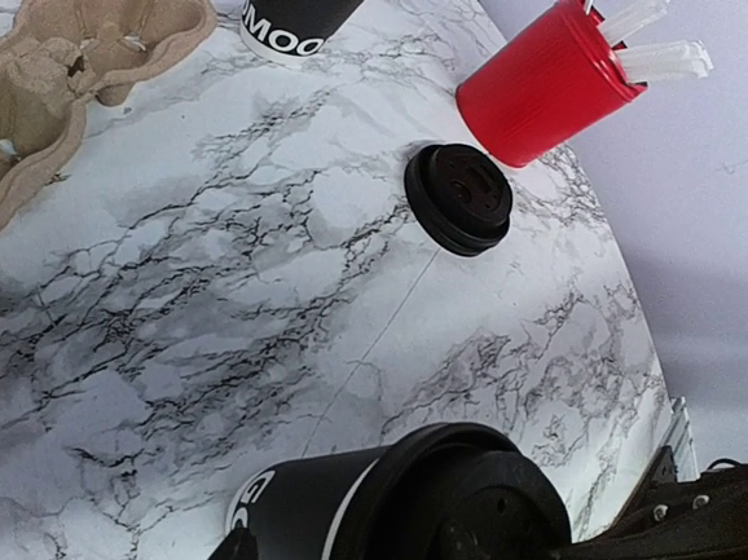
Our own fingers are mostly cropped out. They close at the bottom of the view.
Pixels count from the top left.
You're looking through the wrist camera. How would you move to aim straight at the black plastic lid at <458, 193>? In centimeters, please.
right by 7.9 / up by 4.7
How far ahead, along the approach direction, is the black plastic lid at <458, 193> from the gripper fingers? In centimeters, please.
23.5
